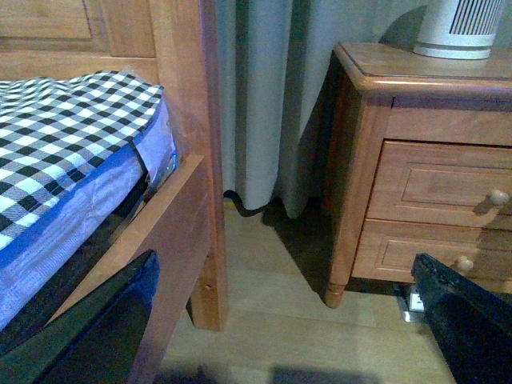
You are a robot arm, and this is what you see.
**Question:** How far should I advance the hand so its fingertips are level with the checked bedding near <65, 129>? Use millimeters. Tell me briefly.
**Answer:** 174 millimetres along the approach axis.

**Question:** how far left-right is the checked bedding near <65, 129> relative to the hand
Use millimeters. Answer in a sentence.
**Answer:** It comes to 164 millimetres to the left.

